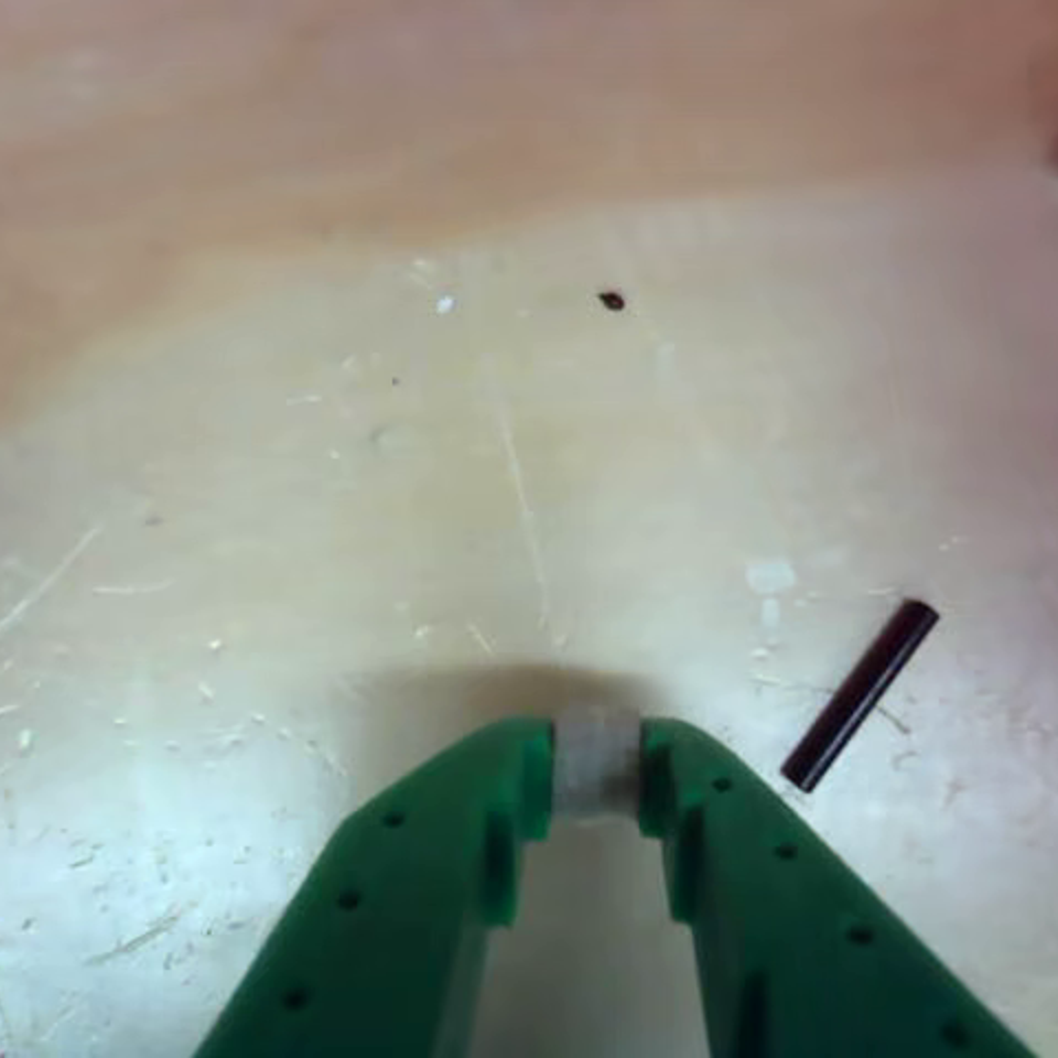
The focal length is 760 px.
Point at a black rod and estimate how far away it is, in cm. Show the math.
Location: (858, 695)
Edge pixels: (794, 783), (926, 601)
Span in the image = sqrt((926 - 794)^2 + (783 - 601)^2) = 225 px
Real span ≈ 4.4 cm
Depth = focal length * real span / span in the image = 760 * 4.4 / 225 = 14.9 cm
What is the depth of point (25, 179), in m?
0.16
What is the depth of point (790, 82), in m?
0.16
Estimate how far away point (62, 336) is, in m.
0.15
